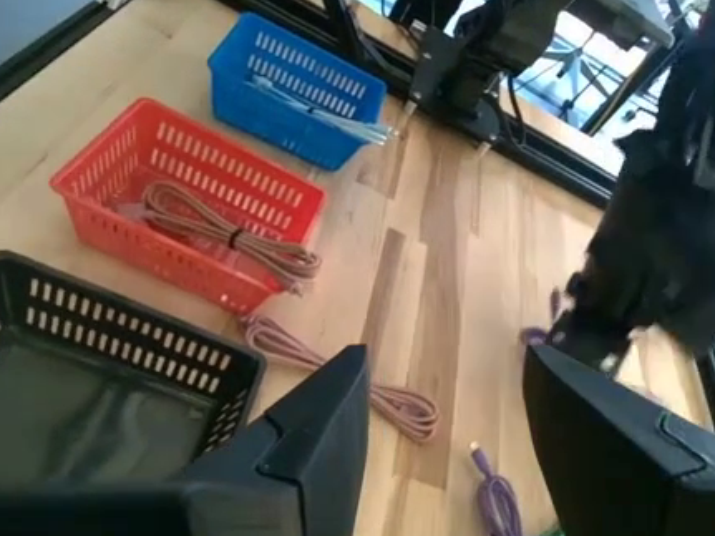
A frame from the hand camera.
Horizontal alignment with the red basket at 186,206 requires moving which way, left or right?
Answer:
left
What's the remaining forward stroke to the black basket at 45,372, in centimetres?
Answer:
17.0
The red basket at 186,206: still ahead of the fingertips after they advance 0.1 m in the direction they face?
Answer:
Yes.
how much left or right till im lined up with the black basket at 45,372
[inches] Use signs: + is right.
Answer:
-8.5
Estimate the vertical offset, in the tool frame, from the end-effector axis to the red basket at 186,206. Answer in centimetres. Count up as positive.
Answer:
-3.7
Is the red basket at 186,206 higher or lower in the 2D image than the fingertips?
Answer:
Higher.
